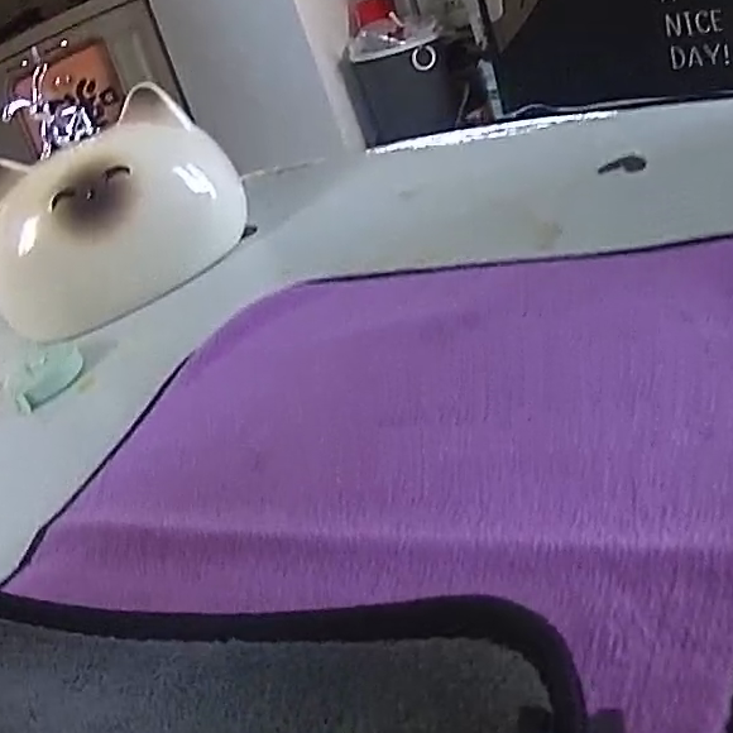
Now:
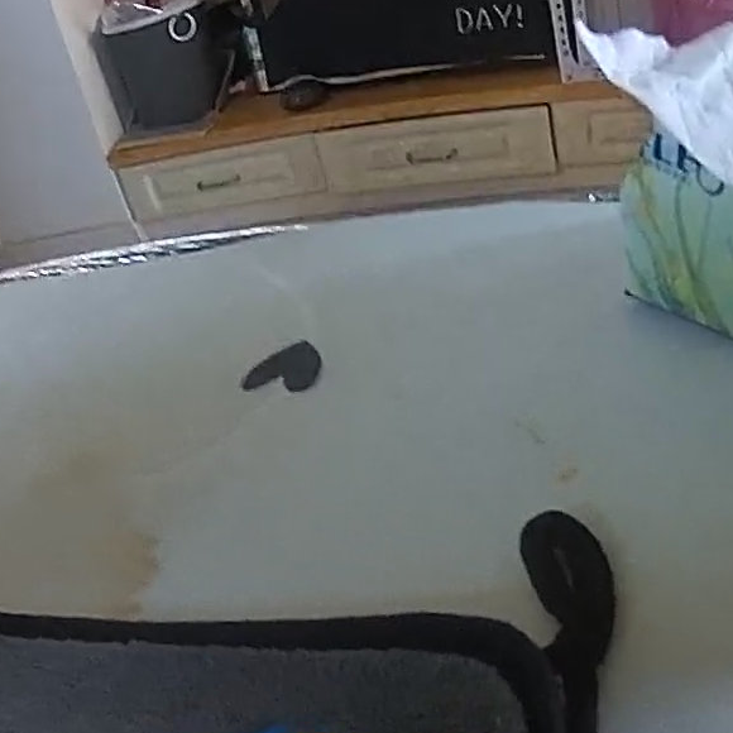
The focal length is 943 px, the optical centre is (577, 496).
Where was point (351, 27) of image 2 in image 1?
[578, 62]
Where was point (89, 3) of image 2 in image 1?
[336, 34]
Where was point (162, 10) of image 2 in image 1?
[405, 42]
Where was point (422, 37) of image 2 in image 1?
[640, 72]
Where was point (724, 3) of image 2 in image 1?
out of view
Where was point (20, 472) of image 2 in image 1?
[453, 214]
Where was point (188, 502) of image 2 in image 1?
[576, 212]
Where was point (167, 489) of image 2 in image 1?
[560, 209]
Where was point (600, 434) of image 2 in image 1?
out of view
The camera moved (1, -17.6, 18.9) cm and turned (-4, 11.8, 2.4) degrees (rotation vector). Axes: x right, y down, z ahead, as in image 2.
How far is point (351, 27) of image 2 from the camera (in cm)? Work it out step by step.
Match in image 1: (578, 62)
Lens distortion: too large to triangulate
Depth by eye ≈ 168.0 cm
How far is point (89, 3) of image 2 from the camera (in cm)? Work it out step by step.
Match in image 1: (336, 34)
Lens distortion: too large to triangulate
Depth by eye ≈ 164.6 cm
